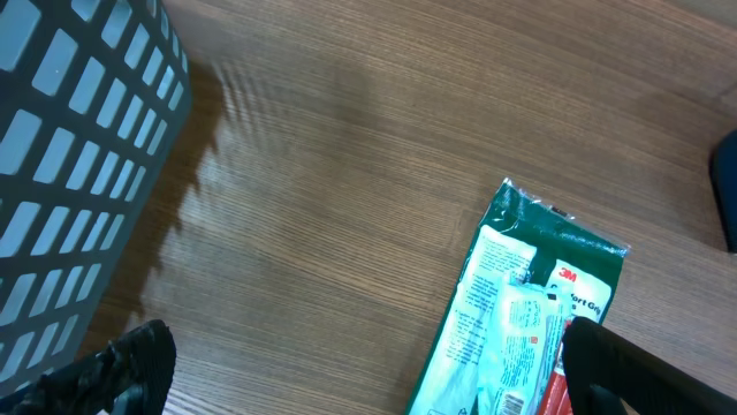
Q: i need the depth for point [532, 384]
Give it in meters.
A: 0.281 meters
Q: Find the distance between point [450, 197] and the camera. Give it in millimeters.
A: 336 millimeters
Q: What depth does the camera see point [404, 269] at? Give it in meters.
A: 0.323 meters
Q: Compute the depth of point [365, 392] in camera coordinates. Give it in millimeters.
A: 307 millimeters
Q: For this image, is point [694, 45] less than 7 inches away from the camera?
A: nope
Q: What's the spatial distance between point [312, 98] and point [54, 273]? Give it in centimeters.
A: 22.4 centimeters
